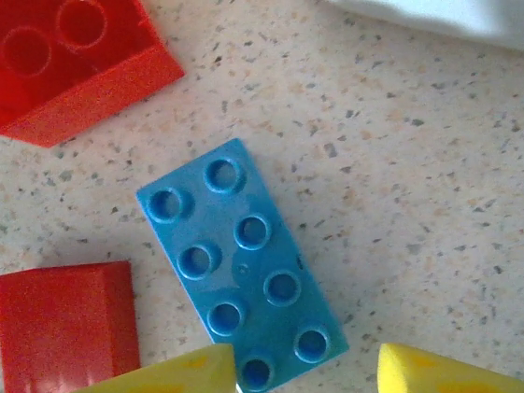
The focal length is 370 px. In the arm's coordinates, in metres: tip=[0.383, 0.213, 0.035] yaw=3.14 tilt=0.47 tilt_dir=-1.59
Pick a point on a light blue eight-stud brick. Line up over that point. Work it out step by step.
Light blue eight-stud brick: pixel (245, 269)
Going straight down, the gripper lands at: (305, 352)
Gap right in the image ≈ -0.016 m
Gap up in the image ≈ 0.023 m
Image right, in the arm's axes = (cos(yaw), sin(yaw)) = (cos(3.14), sin(3.14)) = (-1.000, 0.002)
Image up, in the arm's axes = (-sin(yaw), cos(yaw)) = (-0.002, -1.000)
Move = gap right × image right + gap up × image up = -0.016 × (-1.000, 0.002) + 0.023 × (-0.002, -1.000) = (0.016, -0.023) m
Goal = tip + move = (0.383, 0.213) + (0.016, -0.023) = (0.399, 0.190) m
Distance to move = √(0.016² + (-0.023)²) = 0.028 m
Lined up to begin with (within 0.02 m)? 0.028 ≥ 0.02, so no
